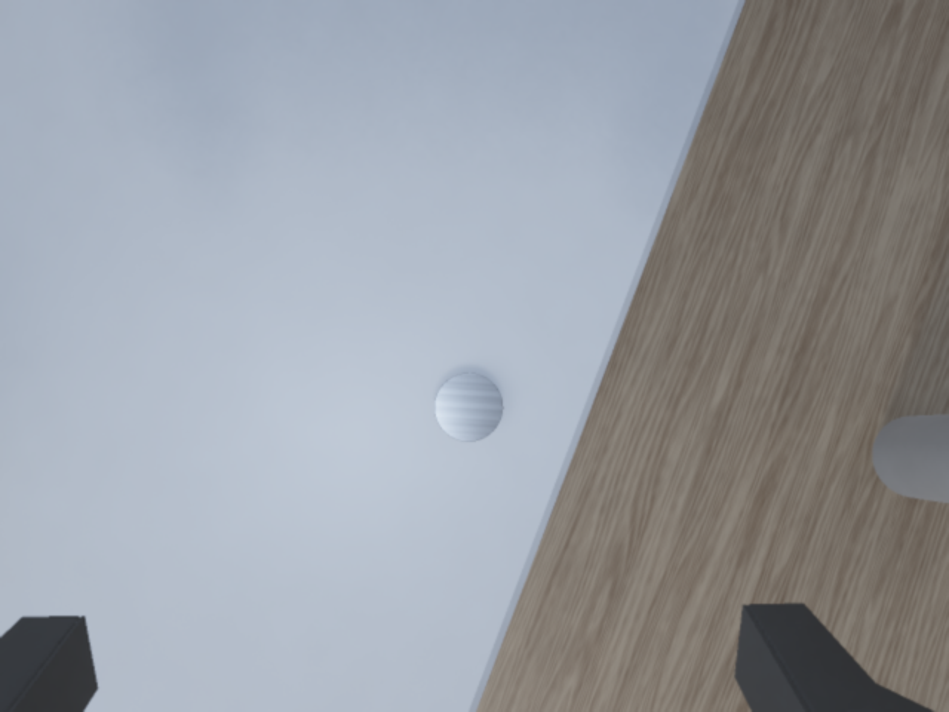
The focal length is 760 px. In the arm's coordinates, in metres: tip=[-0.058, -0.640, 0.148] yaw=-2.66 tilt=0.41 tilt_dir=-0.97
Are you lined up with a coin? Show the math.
Coin: pixel (469, 407)
Where the gripper would land: (452, 555)
Offset right in the picture ≈ 0.005 m
Offset up in the picture ≈ 0.039 m
Picture right, in the arm's axes = (cos(yaw), sin(yaw)) = (cos(-2.66), sin(-2.66)) = (-0.886, -0.463)
Picture up, in the arm's axes = (-sin(yaw), cos(yaw)) = (0.463, -0.886)
Move = offset right * picture right + offset up * picture up = 0.005 * (-0.886, -0.463) + 0.039 * (0.463, -0.886) = (0.014, -0.037) m
Target = tip + move = (-0.058, -0.640) + (0.014, -0.037) = (-0.044, -0.677) m
Length of the move = sqrt(0.014^2 + (-0.037)^2) = 0.040 m
Lined up (within 0.02 m)? 0.040 >= 0.02, so no
